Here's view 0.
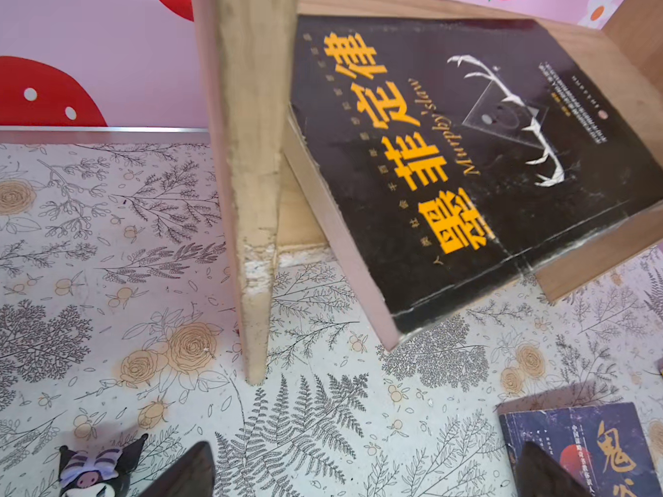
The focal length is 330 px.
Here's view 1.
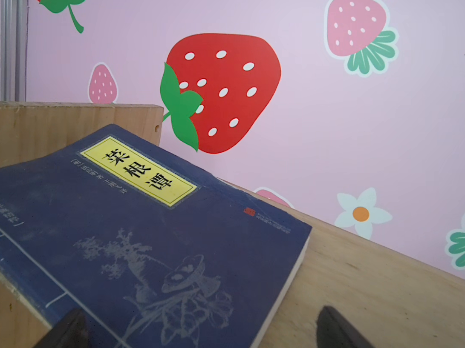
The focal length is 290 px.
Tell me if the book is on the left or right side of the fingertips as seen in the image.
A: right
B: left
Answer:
B
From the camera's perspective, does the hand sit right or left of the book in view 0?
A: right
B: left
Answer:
B
